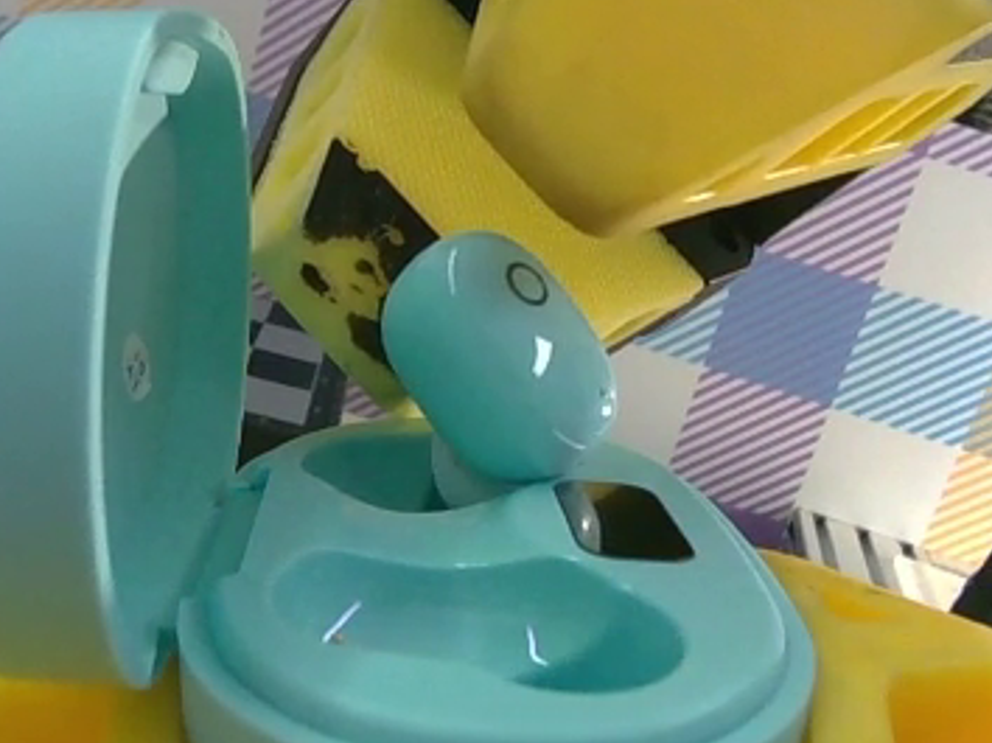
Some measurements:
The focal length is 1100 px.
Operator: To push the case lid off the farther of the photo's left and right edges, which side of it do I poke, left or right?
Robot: Left.
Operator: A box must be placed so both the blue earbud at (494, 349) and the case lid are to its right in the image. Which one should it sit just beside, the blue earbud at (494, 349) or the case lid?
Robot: The case lid.
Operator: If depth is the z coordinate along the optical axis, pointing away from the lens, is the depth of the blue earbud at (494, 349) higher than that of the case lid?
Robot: Yes.
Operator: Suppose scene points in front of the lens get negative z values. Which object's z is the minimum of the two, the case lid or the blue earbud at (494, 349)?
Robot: The blue earbud.
